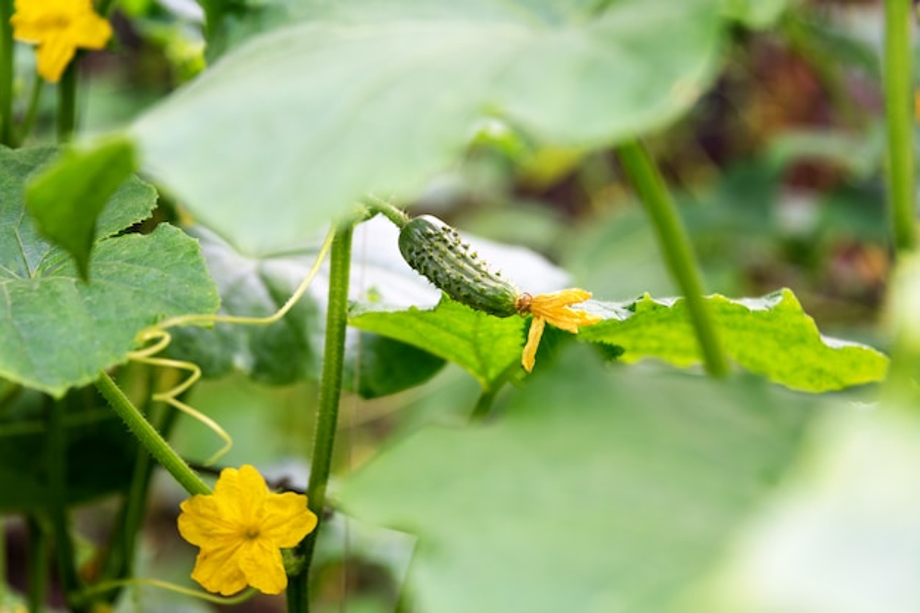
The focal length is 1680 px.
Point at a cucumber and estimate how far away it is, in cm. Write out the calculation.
Pixel: (456, 266)
Edge pixels: (403, 227), (515, 313)
Apparent size = sqrt((515 - 403)**2 + (313 - 227)**2) = 141 px
Physical size ~ 4.6 cm
Distance from the camera = focal length * physical size / apparent size = 1680 * 4.6 / 141 = 54.8 cm
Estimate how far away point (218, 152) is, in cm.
41.4
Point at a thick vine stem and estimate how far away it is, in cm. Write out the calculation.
Pixel: (673, 250)
Edge pixels: (632, 141), (723, 374)
Apparent size = sqrt((723 - 632)**2 + (374 - 141)**2) = 250 px
Physical size ~ 6.8 cm
Distance from the camera = focal length * physical size / apparent size = 1680 * 6.8 / 250 = 45.7 cm
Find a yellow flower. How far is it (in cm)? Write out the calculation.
Pixel: (243, 532)
Edge pixels: (191, 576), (293, 493)
Apparent size = sqrt((293 - 191)**2 + (576 - 493)**2) = 132 px
Physical size ~ 4.2 cm
Distance from the camera = focal length * physical size / apparent size = 1680 * 4.2 / 132 = 53.5 cm
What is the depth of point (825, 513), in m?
0.364
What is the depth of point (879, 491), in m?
0.369
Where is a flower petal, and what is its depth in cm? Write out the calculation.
Pixel: (563, 309)
Edge pixels: (531, 302), (601, 318)
Apparent size = sqrt((601 - 531)**2 + (318 - 302)**2) = 72 px
Physical size ~ 2.4 cm
Distance from the camera = focal length * physical size / apparent size = 1680 * 2.4 / 72 = 56.0 cm
